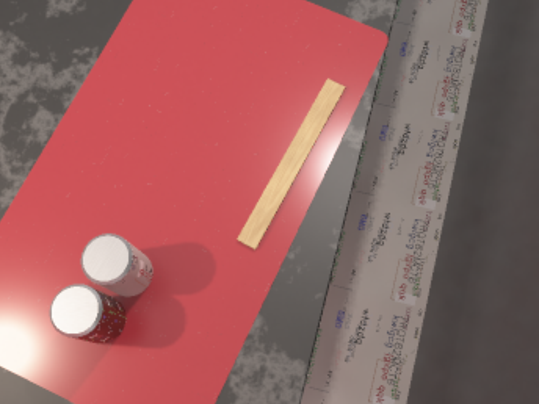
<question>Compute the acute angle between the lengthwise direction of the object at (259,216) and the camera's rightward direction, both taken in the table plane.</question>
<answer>About 61°.</answer>
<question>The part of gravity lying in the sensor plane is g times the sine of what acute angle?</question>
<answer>About 15°.</answer>
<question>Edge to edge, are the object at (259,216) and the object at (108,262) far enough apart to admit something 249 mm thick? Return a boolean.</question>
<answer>False</answer>
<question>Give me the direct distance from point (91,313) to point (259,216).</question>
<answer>About 271 mm.</answer>
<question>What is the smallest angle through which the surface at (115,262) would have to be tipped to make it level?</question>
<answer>About 0°.</answer>
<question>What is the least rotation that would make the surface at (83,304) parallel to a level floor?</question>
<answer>About 0°.</answer>
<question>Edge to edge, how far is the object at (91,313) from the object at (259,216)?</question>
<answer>About 183 mm.</answer>
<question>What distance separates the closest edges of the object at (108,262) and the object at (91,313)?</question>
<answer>About 7 mm.</answer>
